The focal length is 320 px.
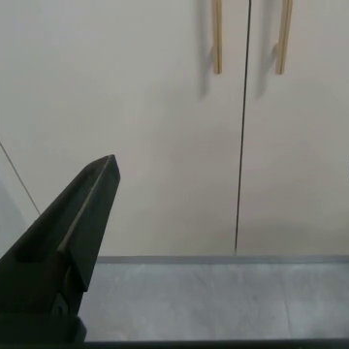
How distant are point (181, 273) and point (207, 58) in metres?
0.550

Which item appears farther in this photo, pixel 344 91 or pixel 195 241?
pixel 195 241

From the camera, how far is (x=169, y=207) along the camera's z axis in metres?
0.608

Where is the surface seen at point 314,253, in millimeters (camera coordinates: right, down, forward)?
(320, 181, 673)

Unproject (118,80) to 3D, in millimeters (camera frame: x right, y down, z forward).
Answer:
(-76, -130, 445)

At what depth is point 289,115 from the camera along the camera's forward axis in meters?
0.452

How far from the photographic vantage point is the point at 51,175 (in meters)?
0.575

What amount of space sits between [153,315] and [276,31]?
63.8cm

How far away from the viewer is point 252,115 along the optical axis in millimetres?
460

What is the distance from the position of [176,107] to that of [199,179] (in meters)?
0.148

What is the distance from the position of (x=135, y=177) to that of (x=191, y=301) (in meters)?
0.360

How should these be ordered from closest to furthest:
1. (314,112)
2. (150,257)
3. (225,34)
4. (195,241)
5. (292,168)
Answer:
(225,34) → (314,112) → (292,168) → (195,241) → (150,257)

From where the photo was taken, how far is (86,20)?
1.300 ft

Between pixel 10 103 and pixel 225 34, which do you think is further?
pixel 10 103

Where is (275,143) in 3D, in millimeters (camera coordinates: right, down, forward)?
(164, -49, 488)

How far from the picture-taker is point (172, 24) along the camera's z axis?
15.22 inches

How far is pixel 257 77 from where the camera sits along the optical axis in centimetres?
42.0

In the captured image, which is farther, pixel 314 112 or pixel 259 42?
pixel 314 112

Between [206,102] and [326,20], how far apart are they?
0.187m

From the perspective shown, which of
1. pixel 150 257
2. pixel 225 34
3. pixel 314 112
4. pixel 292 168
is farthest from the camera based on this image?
pixel 150 257

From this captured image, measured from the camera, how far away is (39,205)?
24.93 inches

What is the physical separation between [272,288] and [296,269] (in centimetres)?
8.5

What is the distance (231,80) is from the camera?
1.402ft
